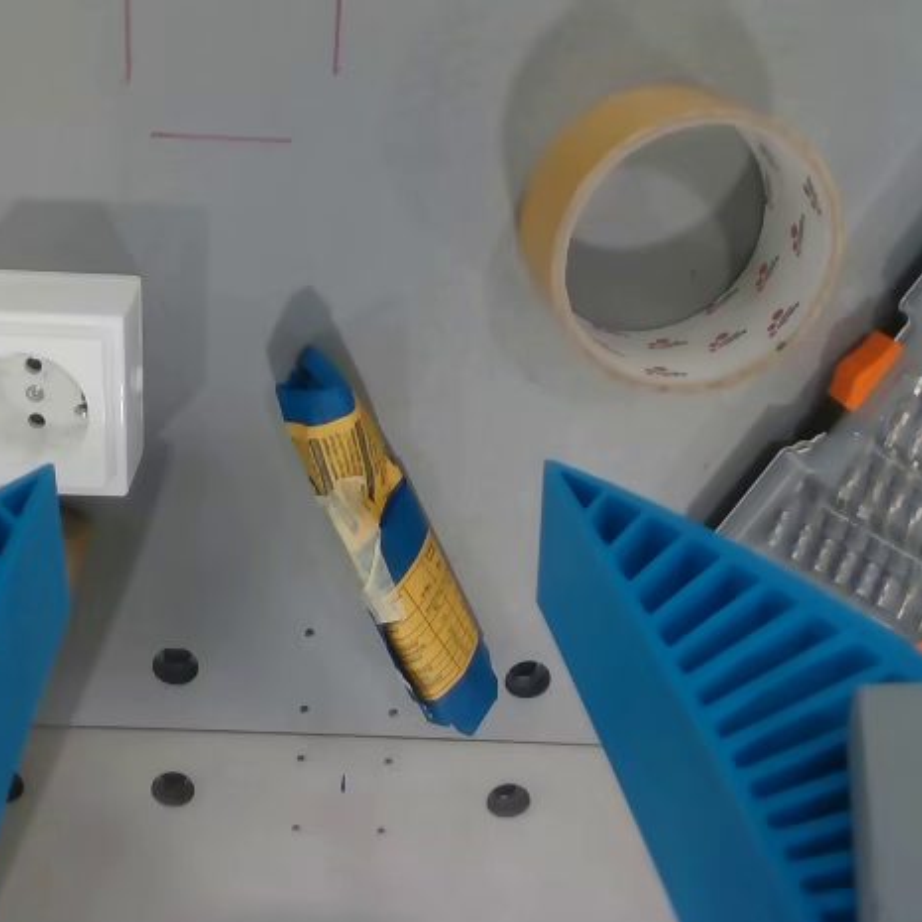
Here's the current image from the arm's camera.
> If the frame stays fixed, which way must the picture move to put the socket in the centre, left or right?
Right.
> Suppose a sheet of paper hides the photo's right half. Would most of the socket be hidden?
No.
